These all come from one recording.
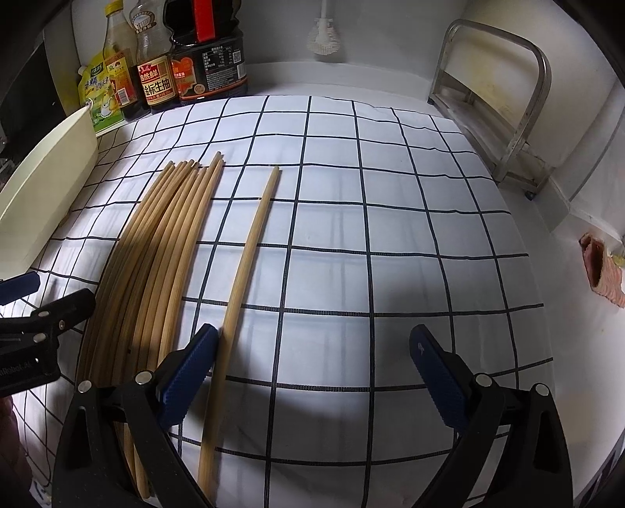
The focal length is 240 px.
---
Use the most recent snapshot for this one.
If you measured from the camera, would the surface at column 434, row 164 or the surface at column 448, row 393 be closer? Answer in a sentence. I'd say the surface at column 448, row 393.
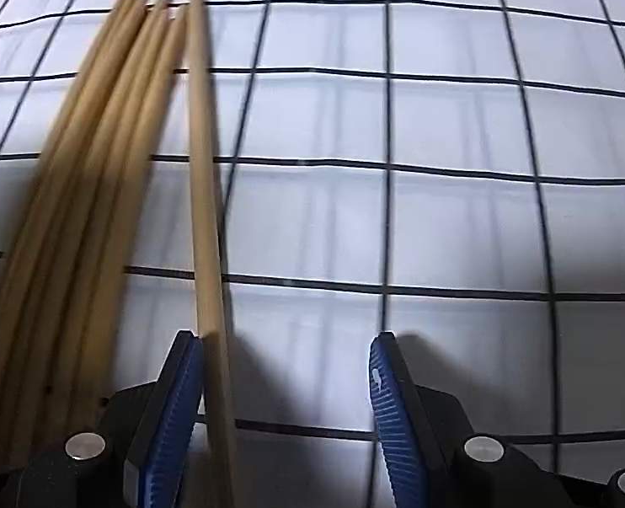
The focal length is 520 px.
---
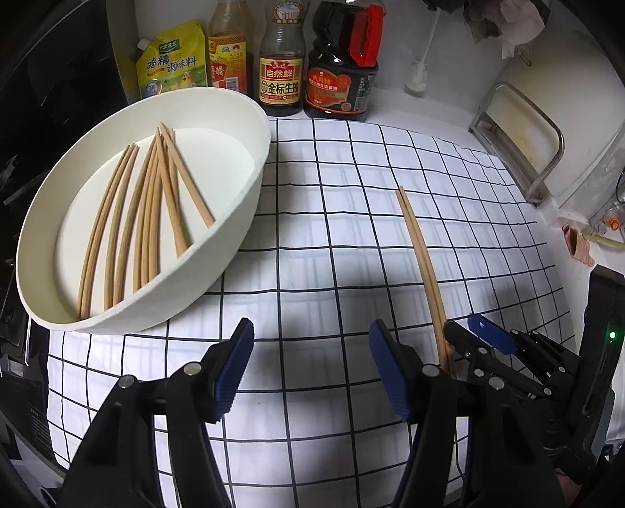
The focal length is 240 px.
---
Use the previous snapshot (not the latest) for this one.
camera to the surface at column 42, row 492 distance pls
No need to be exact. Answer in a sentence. It's about 6 cm away.
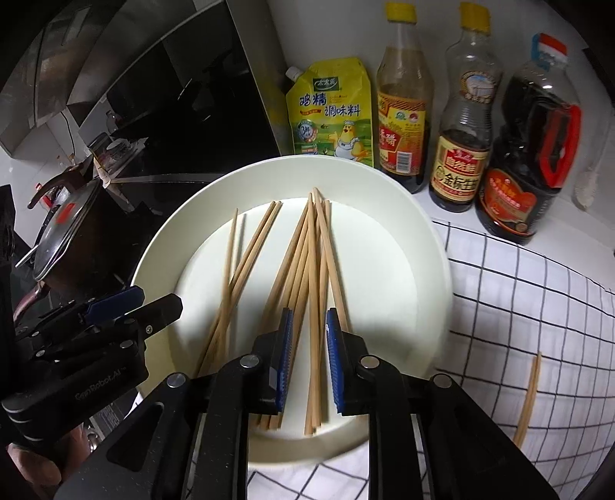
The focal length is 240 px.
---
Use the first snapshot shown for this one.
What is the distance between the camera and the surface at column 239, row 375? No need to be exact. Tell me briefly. 11 cm or so.
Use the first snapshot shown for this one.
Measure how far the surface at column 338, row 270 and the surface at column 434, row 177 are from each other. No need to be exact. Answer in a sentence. They're about 12 cm apart.
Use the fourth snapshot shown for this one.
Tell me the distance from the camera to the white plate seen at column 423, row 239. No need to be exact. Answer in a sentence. It's about 17 cm away.
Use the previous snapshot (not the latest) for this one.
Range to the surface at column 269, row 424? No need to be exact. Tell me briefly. 14 cm.
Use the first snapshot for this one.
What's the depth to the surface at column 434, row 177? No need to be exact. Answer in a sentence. I'd estimate 17 cm.
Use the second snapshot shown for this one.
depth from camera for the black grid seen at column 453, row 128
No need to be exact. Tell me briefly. About 16 cm from the camera.
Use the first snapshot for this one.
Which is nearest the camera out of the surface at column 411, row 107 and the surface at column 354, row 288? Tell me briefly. Closer: the surface at column 354, row 288
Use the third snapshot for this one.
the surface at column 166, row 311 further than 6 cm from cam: Yep
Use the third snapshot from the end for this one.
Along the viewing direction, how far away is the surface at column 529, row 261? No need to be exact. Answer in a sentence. Its depth is about 14 cm.
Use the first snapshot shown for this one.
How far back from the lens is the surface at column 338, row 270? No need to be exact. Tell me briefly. About 13 cm.
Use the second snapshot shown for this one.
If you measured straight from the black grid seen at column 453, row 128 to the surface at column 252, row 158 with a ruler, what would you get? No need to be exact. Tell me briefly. Straight line: 6 cm.
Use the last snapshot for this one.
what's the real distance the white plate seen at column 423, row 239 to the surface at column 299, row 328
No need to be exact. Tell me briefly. About 13 cm.
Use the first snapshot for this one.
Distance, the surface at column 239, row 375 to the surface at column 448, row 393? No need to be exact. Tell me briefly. Just about 9 cm.
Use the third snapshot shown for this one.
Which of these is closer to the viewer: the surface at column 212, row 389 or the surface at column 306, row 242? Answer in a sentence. The nearer one is the surface at column 212, row 389.
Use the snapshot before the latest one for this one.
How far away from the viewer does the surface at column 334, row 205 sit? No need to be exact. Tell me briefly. About 23 cm from the camera.
